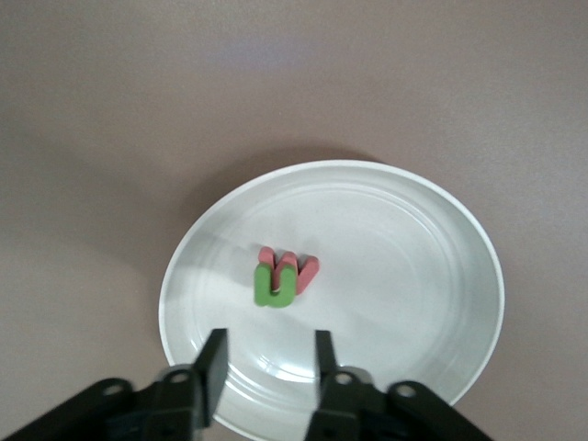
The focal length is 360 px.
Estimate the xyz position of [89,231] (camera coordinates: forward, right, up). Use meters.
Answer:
(0.208, -0.122, -0.006)

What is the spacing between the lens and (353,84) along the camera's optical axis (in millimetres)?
185

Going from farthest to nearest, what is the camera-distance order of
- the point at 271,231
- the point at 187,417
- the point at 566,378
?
1. the point at 566,378
2. the point at 271,231
3. the point at 187,417

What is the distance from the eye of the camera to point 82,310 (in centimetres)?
22.6

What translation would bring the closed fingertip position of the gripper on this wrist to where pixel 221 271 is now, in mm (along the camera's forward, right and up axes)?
(46, -33, 30)

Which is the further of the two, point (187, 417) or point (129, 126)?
point (129, 126)

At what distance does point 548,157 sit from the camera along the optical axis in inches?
7.91

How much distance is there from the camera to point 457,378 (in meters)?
0.225

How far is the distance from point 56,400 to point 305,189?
23.4 centimetres

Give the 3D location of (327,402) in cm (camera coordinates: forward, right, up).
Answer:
(10.3, 0.9, -5.3)

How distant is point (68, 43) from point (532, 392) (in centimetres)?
36.8

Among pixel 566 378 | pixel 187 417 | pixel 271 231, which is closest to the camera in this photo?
pixel 187 417

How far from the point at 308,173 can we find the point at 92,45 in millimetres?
125

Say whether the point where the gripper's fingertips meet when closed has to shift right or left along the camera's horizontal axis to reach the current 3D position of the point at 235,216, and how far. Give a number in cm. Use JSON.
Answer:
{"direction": "left", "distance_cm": 2.2}

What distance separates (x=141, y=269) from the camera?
21.7cm

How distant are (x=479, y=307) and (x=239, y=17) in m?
0.208

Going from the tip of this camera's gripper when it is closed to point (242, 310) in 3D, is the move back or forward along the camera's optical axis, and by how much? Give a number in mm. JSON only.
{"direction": "forward", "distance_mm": 59}

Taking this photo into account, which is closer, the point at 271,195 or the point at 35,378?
the point at 271,195

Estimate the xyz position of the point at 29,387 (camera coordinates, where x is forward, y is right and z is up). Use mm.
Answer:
(246, -186, -115)

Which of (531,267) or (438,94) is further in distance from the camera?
(531,267)

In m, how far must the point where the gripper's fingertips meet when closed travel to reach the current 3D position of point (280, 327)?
0.066

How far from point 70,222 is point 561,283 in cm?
30.8

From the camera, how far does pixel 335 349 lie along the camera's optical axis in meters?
0.237

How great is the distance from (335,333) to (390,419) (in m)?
0.130

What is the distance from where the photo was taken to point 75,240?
21.0 centimetres

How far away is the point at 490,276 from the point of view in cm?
20.0

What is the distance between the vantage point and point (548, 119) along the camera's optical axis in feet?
0.635
